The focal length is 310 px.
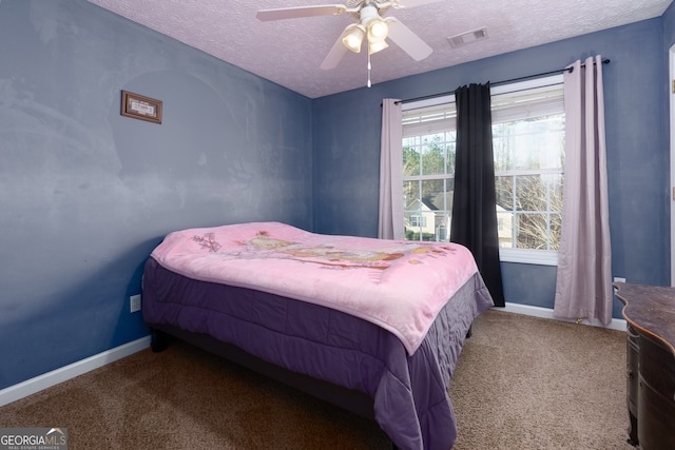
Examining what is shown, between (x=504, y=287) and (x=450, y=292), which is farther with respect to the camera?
(x=504, y=287)

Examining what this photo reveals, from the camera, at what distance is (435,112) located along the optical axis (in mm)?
3373

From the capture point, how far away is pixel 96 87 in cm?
213

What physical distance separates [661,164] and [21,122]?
4477mm

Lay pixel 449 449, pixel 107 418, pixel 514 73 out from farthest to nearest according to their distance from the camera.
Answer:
pixel 514 73
pixel 107 418
pixel 449 449

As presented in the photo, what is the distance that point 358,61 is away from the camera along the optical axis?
3.09m

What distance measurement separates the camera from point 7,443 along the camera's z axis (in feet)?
4.66

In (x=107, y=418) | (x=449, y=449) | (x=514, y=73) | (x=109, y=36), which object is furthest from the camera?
(x=514, y=73)

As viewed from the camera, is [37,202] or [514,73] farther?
[514,73]

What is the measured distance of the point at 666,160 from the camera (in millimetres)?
2363

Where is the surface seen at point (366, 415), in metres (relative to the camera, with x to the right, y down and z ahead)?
(0.12, 0.82, 1.31)

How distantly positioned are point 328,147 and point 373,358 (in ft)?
10.6

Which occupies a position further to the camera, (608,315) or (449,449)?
(608,315)

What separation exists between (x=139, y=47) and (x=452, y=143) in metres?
3.00

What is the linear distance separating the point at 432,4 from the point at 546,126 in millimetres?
1660

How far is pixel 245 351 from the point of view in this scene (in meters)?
1.72

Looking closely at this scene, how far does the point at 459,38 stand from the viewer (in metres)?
2.66

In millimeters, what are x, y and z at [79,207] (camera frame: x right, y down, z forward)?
(-1731, -120, 2055)

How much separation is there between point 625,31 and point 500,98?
0.97 meters

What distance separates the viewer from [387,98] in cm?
355

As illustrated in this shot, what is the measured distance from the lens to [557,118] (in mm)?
2893

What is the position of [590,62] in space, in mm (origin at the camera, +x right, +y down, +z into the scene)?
(2100, -1350, 2545)

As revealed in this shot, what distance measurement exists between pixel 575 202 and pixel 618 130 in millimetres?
674
